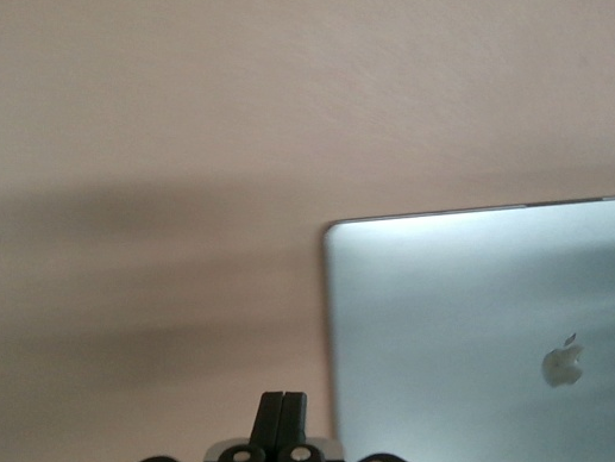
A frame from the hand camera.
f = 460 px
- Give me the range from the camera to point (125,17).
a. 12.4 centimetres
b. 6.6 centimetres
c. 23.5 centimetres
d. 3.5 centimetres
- c.
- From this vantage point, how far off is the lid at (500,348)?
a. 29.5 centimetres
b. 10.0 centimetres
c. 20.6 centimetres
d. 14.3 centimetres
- a.
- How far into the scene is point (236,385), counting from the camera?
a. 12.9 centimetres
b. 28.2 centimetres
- b.
